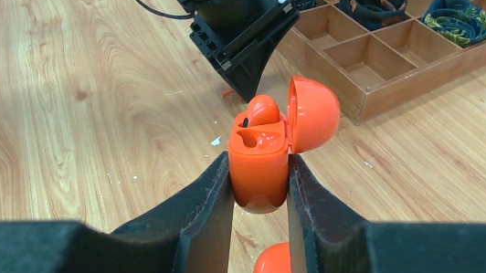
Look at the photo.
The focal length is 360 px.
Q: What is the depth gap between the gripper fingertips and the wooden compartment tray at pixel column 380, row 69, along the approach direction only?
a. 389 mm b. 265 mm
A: b.
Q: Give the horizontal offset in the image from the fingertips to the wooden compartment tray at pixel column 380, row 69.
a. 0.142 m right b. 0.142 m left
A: a.
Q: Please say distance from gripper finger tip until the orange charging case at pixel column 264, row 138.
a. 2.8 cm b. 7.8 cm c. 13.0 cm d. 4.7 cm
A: a.
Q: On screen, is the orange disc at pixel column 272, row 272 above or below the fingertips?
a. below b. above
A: a.
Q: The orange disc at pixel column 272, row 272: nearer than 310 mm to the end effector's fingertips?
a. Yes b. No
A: a.
